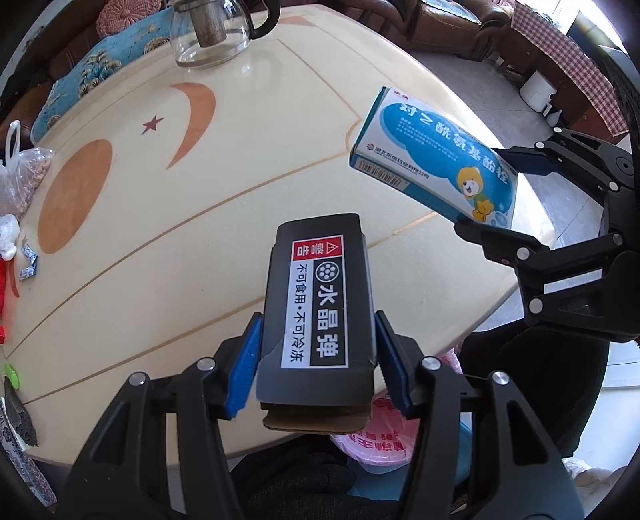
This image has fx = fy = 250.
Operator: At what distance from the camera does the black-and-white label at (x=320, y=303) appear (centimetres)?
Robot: 10.8
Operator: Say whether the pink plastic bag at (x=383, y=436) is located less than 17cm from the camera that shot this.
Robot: nope
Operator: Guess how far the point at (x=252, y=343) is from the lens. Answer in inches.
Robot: 3.7
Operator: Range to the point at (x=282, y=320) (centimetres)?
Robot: 10.6
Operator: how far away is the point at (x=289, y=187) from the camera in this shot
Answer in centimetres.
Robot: 22.6
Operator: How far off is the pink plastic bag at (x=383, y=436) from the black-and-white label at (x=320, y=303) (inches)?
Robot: 19.2
